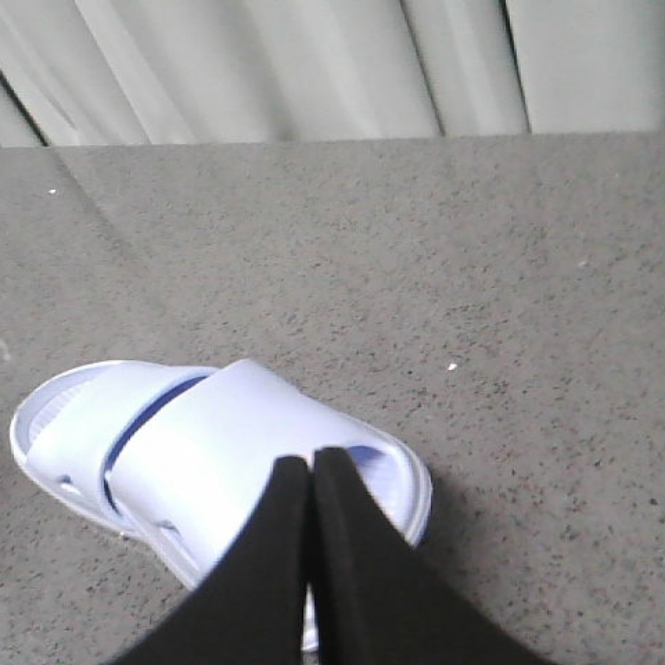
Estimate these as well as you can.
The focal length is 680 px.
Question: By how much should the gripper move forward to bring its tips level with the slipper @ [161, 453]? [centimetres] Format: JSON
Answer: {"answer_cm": 14.6}

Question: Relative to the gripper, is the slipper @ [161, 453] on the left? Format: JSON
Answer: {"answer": true}

